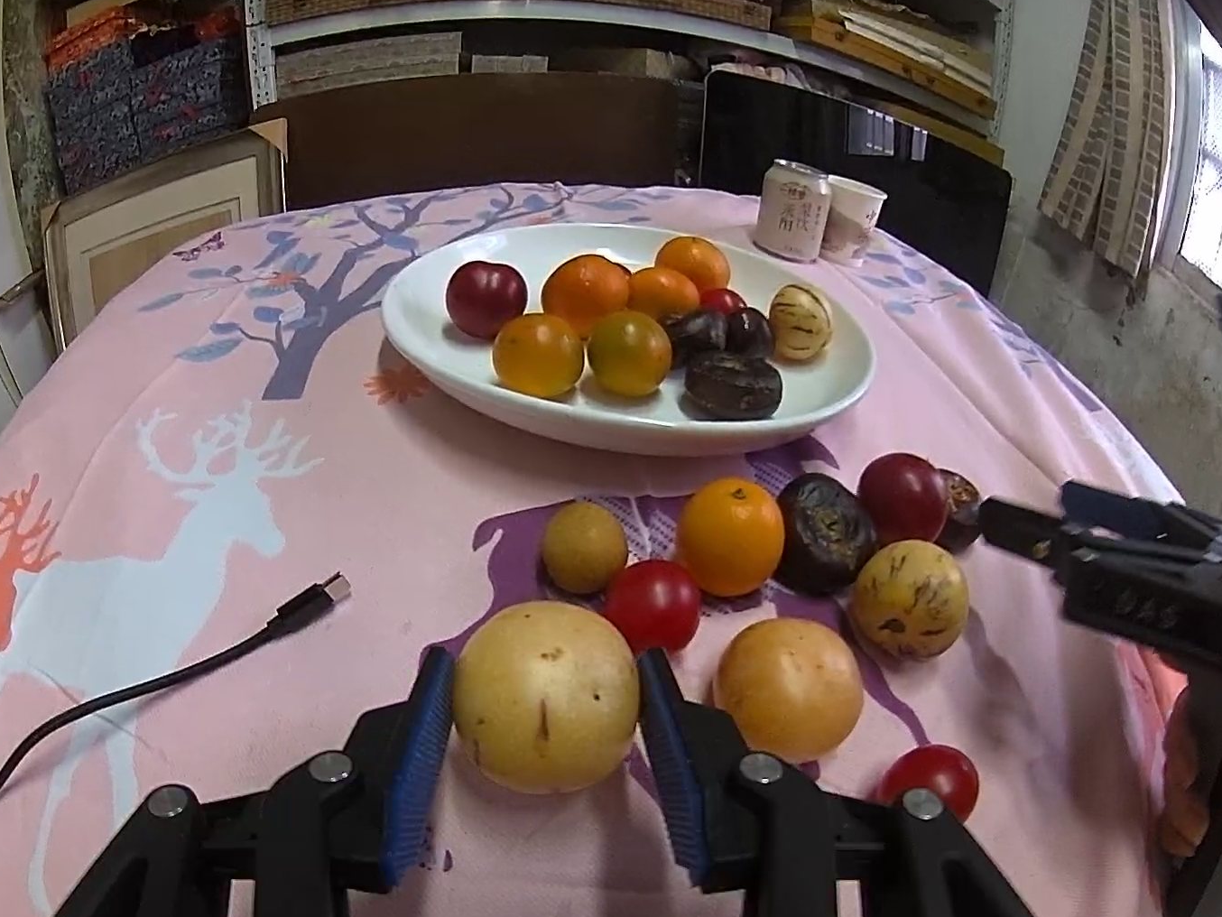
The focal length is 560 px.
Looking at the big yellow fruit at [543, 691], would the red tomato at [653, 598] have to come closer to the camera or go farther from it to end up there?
closer
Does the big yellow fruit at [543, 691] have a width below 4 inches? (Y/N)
Y
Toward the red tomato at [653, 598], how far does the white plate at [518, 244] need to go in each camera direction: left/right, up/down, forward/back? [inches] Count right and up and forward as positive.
1.8, -8.2, -7.4
